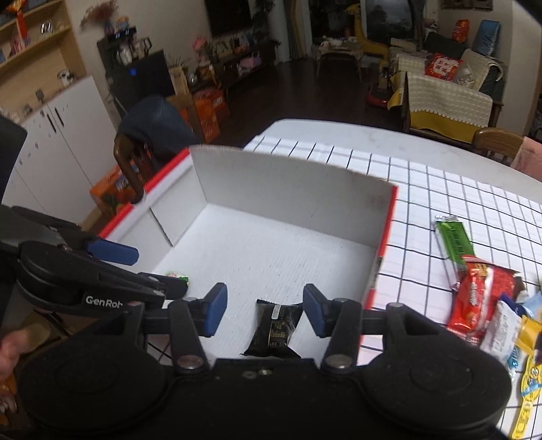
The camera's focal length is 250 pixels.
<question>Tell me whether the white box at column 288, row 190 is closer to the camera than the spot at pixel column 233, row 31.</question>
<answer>Yes.</answer>
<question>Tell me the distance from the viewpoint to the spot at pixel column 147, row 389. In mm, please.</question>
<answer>43 mm.</answer>
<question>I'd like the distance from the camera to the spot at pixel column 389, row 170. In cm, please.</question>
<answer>41.2 cm.</answer>
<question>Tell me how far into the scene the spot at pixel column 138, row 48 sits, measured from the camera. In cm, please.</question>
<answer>148.1 cm.</answer>
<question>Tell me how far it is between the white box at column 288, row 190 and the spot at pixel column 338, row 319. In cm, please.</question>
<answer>24.3 cm.</answer>
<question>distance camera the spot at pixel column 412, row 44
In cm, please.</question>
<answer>274.8 cm.</answer>
